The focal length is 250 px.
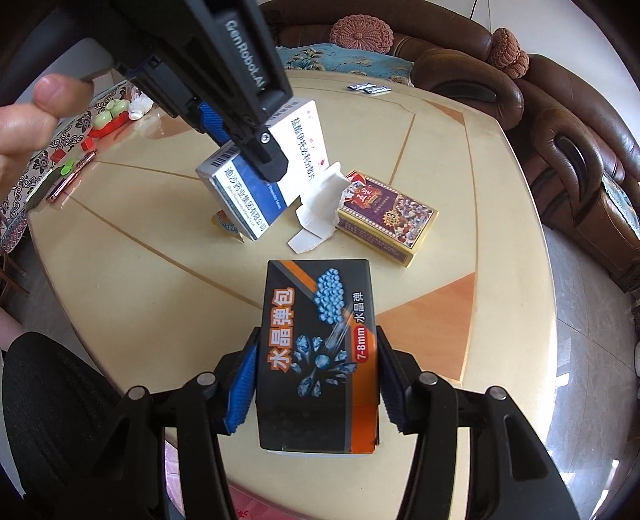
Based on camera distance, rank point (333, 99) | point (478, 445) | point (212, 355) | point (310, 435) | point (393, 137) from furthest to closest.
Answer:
1. point (333, 99)
2. point (393, 137)
3. point (212, 355)
4. point (310, 435)
5. point (478, 445)

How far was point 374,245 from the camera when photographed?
188 mm

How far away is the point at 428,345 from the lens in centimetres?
15.1

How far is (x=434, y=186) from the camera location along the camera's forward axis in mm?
240

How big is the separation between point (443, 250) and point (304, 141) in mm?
144

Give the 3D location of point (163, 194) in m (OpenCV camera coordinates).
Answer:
(-0.180, -0.090, 0.239)

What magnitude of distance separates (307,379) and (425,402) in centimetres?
4.7

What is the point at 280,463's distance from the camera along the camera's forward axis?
4.43 inches

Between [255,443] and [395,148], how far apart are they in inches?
13.33

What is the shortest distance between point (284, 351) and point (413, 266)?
13.1 cm

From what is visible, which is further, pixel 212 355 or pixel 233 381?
pixel 212 355

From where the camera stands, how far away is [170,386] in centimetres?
13.4

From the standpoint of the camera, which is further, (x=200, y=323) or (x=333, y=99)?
(x=333, y=99)

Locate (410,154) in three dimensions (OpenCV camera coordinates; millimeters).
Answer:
(120, -148, 274)

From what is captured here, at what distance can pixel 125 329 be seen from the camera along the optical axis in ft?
0.506

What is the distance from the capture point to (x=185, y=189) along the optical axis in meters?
0.242

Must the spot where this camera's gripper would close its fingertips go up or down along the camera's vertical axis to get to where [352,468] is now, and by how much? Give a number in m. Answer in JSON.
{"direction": "down", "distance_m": 0.081}

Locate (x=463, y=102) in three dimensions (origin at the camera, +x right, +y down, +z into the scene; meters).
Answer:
(0.585, -0.667, 0.677)

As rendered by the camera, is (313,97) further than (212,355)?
Yes

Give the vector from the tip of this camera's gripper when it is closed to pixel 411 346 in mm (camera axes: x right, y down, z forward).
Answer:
(63, 15, 22)

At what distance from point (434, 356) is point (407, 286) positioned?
56mm

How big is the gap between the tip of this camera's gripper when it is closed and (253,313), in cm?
5.8

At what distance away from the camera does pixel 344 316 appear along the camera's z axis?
0.105 meters

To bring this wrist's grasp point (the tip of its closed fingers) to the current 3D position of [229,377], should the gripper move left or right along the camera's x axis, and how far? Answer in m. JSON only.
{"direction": "left", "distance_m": 0.032}

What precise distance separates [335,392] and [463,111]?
0.629 metres

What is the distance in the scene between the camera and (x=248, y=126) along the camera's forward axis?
89mm

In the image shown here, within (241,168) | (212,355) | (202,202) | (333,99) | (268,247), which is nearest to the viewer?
(241,168)
